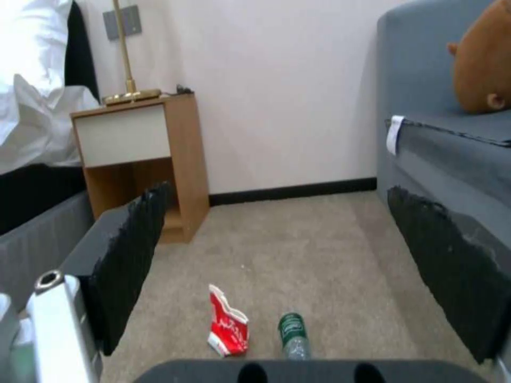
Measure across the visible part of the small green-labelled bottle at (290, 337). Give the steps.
Real size ≈ 5.4 cm
Opposite edges: (281, 339), (307, 334)
Size in pixels = sqrt((307 - 281)^2 + (339 - 334)^2) = 26 px
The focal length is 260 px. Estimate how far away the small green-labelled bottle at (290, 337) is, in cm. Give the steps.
Distance from the camera = focal length * real size / size in pixels = 260 * 5.4 / 26 = 54.0 cm
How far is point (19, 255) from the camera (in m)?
0.82
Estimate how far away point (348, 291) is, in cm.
71.2
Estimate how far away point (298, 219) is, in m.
1.10
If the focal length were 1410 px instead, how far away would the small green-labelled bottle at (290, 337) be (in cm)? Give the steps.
Distance from the camera = focal length * real size / size in pixels = 1410 * 5.4 / 26 = 292.8 cm
